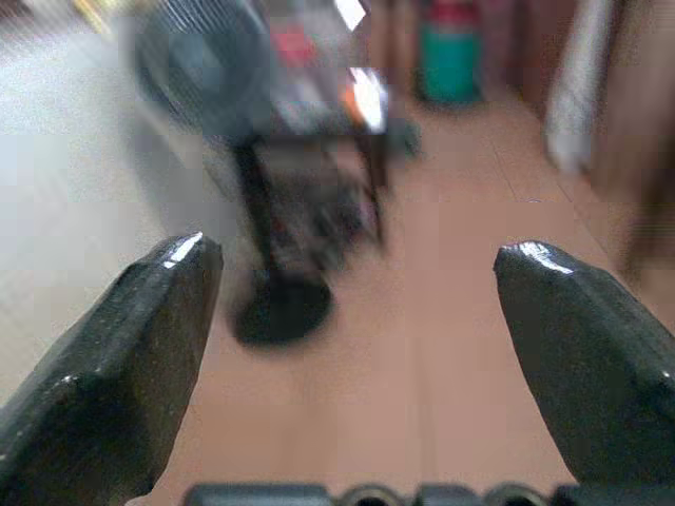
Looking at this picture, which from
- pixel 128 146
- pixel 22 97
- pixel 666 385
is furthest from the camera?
pixel 128 146

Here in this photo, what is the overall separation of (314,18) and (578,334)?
1.067 meters

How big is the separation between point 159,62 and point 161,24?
0.058 metres

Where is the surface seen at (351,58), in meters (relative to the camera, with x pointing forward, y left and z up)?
(1.090, -0.043, 0.482)

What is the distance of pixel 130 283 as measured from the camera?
73mm

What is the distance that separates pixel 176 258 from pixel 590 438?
0.078 m

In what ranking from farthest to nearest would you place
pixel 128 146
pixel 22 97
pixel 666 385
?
pixel 128 146
pixel 22 97
pixel 666 385

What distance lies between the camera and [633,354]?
61 mm

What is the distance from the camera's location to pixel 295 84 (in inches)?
40.00

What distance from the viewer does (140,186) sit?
2.876 feet

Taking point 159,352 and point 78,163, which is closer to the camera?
point 159,352

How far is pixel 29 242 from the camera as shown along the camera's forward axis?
621 millimetres

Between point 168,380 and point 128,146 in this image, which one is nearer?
point 168,380

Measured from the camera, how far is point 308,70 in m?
0.995

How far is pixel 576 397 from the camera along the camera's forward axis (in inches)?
2.84

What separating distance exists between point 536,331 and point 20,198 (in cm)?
72.1

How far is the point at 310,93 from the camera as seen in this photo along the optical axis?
1.031 meters

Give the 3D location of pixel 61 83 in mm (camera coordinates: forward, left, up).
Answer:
(689, 439, 264)

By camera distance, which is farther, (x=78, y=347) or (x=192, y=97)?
(x=192, y=97)

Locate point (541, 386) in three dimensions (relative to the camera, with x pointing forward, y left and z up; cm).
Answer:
(8.3, -4.0, -2.7)

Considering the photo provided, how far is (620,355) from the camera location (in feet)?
0.204

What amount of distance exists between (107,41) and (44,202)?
0.344 metres

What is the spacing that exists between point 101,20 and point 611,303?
95.1cm
